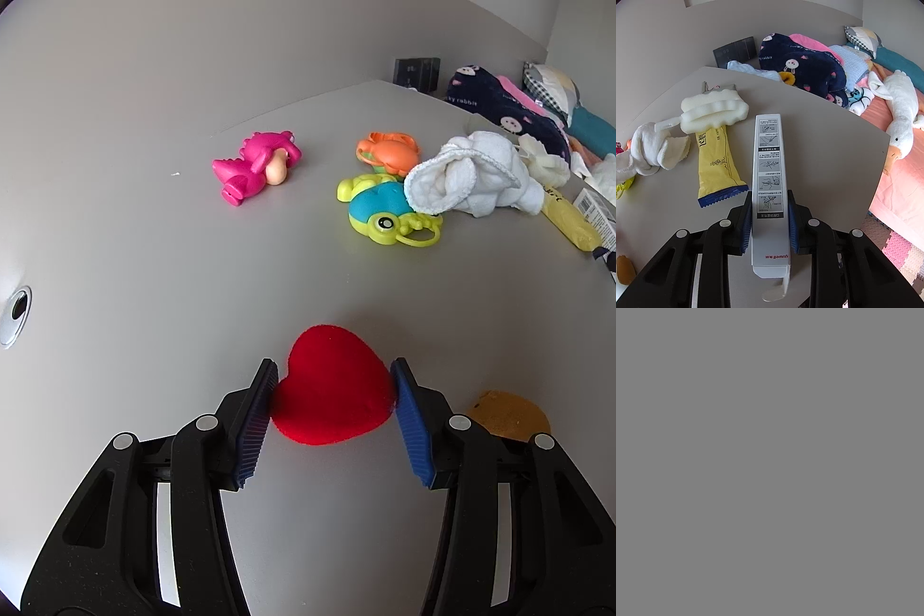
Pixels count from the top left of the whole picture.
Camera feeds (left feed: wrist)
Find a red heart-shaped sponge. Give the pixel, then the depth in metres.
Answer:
[330, 394], 0.100 metres

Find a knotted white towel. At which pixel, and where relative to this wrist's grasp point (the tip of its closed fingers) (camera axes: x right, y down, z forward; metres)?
[467,180], offset (0.068, -0.097, -0.009)

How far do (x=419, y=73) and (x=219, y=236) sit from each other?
53.4 centimetres

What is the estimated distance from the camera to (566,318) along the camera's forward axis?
0.457ft

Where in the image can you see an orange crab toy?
(389, 150)

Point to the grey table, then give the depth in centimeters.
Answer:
(145, 246), 18.7 centimeters

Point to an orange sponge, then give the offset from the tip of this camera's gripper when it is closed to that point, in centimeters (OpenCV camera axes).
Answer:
(510,412), offset (7.3, 1.4, -3.3)

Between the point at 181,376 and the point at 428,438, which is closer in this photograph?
the point at 428,438

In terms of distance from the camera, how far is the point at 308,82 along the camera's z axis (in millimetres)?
295

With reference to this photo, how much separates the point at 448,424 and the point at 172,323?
5.71 inches

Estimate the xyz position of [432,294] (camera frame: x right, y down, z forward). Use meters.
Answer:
(0.070, -0.008, 0.155)

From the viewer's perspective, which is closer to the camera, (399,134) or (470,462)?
(470,462)

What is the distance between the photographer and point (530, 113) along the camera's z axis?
1.183 ft

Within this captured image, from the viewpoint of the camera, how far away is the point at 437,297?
0.504 ft

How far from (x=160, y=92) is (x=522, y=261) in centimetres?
34.1

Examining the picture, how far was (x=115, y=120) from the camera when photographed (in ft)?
0.597

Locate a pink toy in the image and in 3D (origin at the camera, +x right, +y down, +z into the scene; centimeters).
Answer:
(258, 166), at (-3.5, -9.5, 18.0)

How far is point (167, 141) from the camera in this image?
23.7 cm

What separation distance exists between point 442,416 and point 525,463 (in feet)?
0.102

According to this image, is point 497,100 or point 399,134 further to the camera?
point 497,100

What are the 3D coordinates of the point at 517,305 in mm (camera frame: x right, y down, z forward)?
(128, -1, 147)

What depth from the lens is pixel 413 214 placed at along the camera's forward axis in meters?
0.154

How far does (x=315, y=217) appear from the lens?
189 mm
